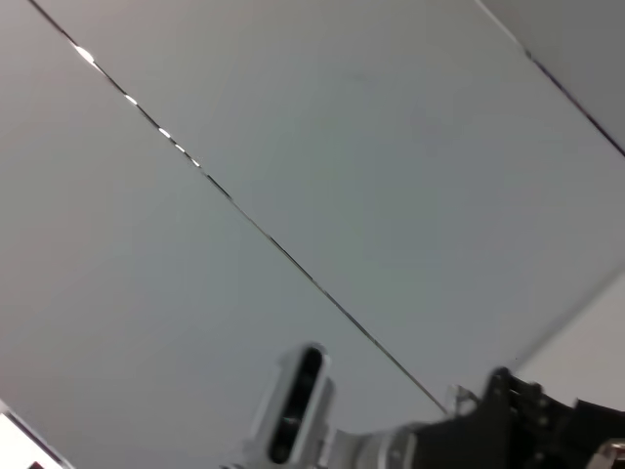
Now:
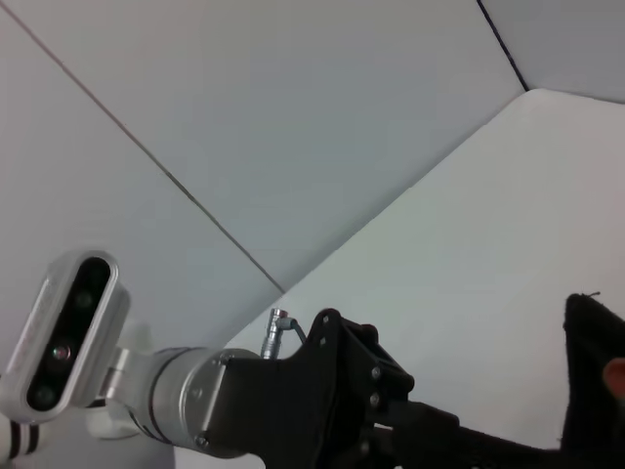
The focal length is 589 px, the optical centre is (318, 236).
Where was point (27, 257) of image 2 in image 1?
[243, 397]
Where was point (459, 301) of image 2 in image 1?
out of view
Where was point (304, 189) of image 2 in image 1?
[475, 326]
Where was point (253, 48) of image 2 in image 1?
[418, 209]
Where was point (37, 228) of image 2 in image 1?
[251, 370]
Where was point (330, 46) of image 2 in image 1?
[484, 200]
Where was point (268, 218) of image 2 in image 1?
[443, 356]
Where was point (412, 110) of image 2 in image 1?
[571, 248]
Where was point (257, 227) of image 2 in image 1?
[434, 364]
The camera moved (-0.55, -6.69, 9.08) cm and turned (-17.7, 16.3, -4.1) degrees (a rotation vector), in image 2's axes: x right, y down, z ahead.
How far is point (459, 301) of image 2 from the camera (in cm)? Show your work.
Same point in image 1: out of view, so can't triangulate
Depth ≈ 54.4 cm
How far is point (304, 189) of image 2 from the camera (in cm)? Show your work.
Same point in image 1: (475, 326)
Lens distortion: small
With the camera's turn undone = (475, 326) rotated by (17.7, -16.3, 4.1) degrees = (303, 146)
Shift in y = 146 − 189 = -43 px
Pixels from centre = 146 − 236 = -90 px
Depth = (focal length × move down − pixels from centre × move ahead) / shift = (589 × (-6.69) − (-90) × 9.08) / (-43) = (-3940.41 − (-817.2)) / (-43) = -3123.21 / (-43) = 72.6 cm
